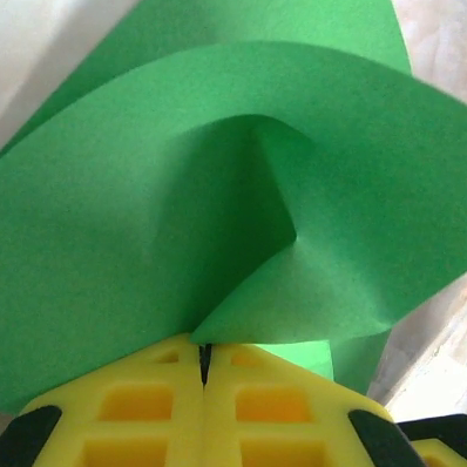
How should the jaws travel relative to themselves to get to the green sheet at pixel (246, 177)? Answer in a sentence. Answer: I can touch the green sheet at pixel (246, 177) with my fingertips by moving 0.007 m to the right, 0.038 m up and 0.005 m forward.
